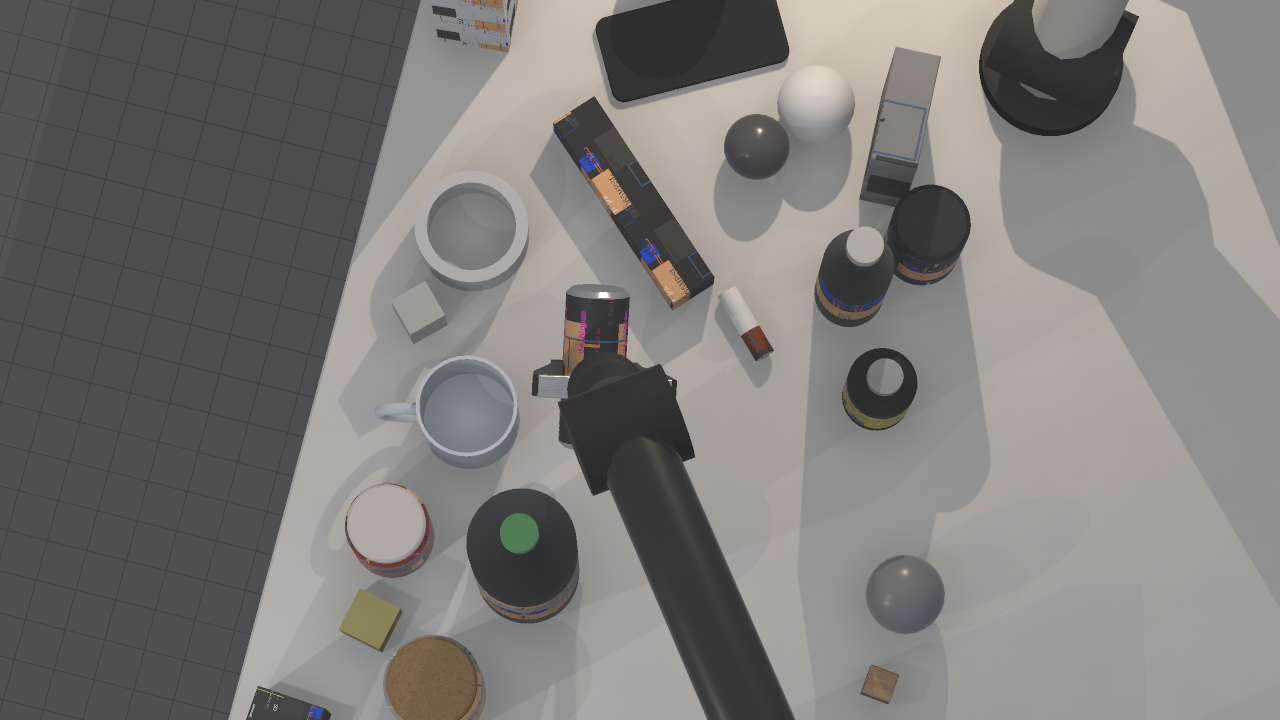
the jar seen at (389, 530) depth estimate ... 3.35m
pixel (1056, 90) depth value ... 3.40m
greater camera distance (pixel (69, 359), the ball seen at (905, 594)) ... pixel (69, 359)
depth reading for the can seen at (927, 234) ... 3.38m
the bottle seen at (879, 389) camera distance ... 3.36m
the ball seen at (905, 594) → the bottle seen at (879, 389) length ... 0.18m
